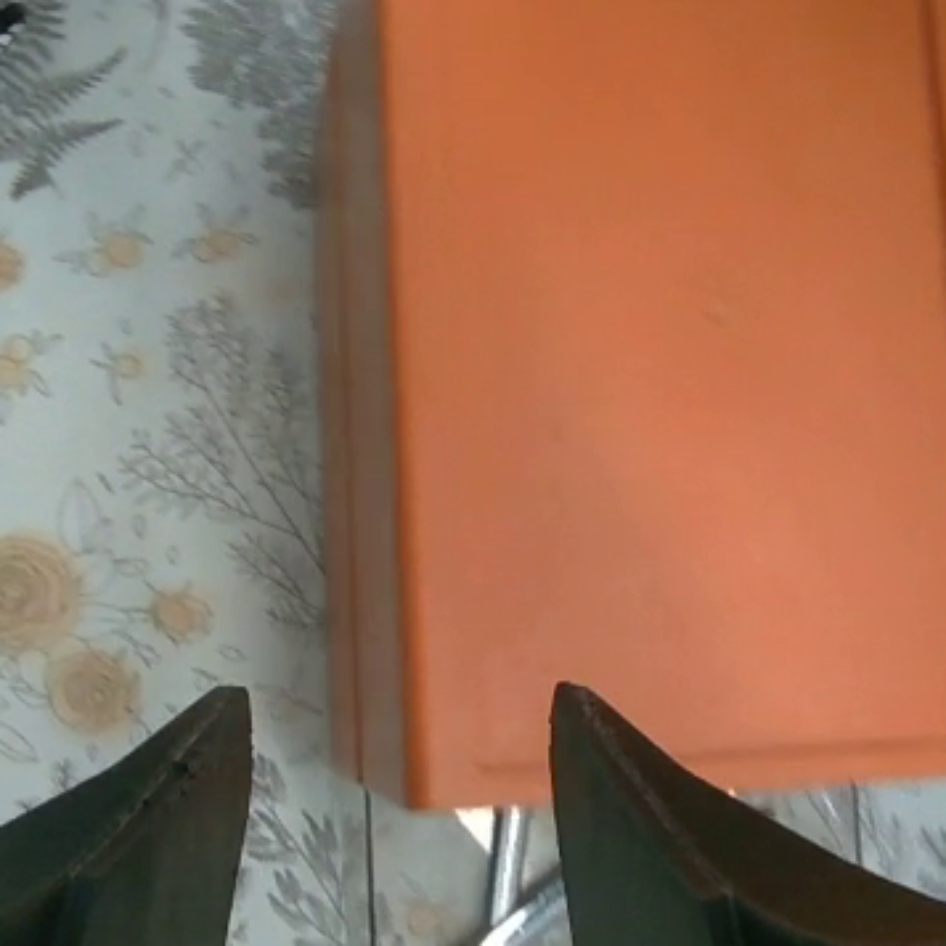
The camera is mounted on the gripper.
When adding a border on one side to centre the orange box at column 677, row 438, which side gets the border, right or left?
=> right
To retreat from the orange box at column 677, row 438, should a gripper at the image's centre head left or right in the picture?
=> left
